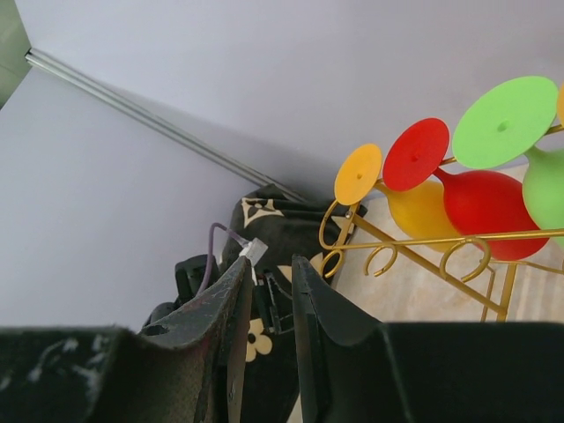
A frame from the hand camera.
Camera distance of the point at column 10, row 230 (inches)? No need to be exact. 33 in.
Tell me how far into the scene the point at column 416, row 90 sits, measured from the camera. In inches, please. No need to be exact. 22 in.
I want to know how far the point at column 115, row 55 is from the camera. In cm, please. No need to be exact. 78 cm.
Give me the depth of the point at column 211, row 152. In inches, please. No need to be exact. 41 in.
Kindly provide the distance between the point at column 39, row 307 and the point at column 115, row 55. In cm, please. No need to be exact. 63 cm.
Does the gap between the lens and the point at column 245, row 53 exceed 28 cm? Yes.
